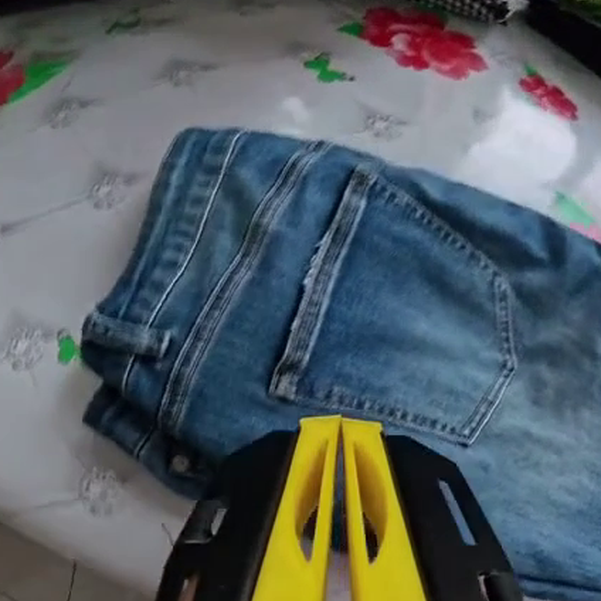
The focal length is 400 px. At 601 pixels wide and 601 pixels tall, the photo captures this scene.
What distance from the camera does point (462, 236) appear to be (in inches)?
9.79

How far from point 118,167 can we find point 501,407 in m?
0.328

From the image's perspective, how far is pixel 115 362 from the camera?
0.205 metres

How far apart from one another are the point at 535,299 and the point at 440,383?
98 mm

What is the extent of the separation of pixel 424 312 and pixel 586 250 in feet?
0.490

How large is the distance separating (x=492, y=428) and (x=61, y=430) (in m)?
0.275

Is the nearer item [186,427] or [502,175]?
[186,427]

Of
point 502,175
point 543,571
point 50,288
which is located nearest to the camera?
point 543,571

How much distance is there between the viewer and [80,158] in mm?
307

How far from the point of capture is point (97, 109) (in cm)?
32.7

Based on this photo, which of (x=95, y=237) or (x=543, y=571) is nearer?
(x=543, y=571)

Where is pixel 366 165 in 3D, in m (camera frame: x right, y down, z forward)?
(0.039, -0.086, 0.249)

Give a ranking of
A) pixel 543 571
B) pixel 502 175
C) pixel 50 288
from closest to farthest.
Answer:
pixel 543 571 → pixel 50 288 → pixel 502 175

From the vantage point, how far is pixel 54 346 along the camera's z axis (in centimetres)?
24.7

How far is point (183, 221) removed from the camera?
0.243 metres

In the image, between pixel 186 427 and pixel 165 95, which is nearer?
pixel 186 427

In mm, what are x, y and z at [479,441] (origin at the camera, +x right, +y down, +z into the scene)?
(109, 81, 215)

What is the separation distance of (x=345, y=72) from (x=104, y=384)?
0.329m

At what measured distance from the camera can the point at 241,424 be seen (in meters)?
0.194

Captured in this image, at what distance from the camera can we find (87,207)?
0.289 meters

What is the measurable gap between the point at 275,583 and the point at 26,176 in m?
0.370

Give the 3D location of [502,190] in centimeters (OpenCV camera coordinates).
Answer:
(16.7, -10.3, 32.0)

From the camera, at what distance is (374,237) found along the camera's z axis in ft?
0.769
